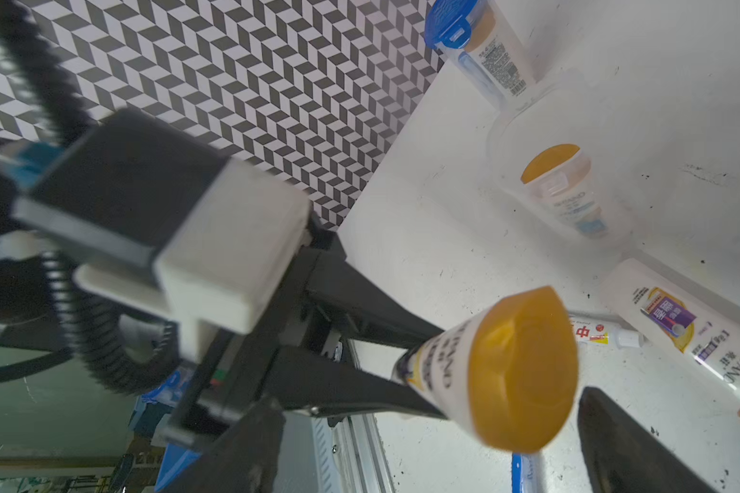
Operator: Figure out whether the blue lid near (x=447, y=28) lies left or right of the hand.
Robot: Right
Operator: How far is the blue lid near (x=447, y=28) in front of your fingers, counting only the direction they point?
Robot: ~34.4 cm
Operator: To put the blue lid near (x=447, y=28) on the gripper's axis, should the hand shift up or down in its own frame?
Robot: Up
